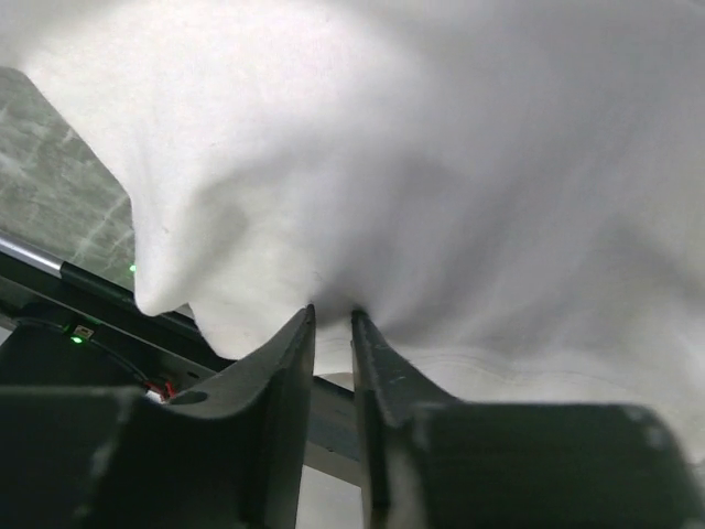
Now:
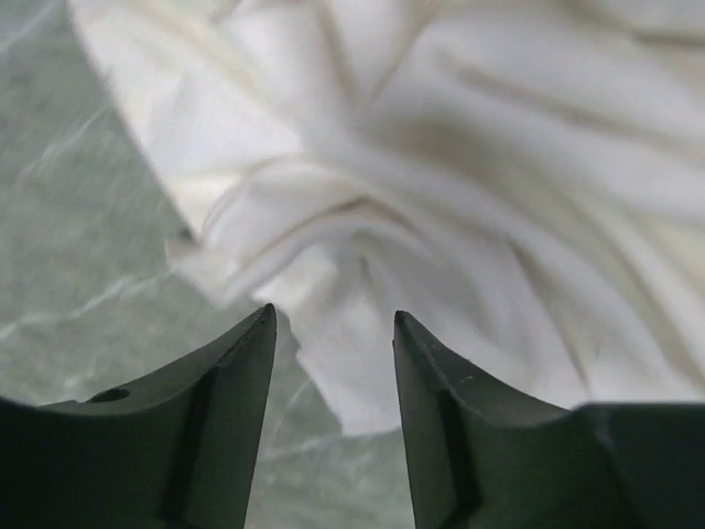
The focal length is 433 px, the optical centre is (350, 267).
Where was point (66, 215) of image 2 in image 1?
out of view
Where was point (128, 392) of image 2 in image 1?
on the gripper
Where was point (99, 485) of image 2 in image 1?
on the gripper
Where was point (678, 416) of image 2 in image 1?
on the gripper
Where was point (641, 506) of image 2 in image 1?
on the gripper
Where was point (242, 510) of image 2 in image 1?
on the gripper
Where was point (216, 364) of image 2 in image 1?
on the gripper
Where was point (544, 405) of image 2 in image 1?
on the gripper
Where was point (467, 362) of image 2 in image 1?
on the gripper
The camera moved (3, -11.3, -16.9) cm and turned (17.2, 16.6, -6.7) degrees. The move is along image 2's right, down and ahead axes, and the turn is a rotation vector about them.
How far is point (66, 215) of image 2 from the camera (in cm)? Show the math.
Match in image 1: out of view, so can't triangulate
Depth by eye ≈ 19.6 cm
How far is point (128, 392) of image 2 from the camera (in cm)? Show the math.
Match in image 1: it moves with the camera, so can't triangulate
Depth by eye ≈ 7.6 cm
